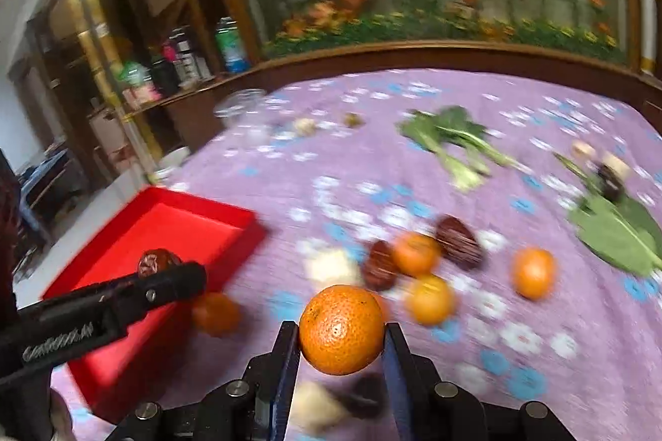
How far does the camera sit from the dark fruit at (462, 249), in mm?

210mm

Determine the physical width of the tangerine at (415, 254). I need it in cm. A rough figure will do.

3cm

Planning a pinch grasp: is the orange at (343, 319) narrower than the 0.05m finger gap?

yes

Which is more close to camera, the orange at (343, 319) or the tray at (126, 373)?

the orange

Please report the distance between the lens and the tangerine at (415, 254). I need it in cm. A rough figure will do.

22cm

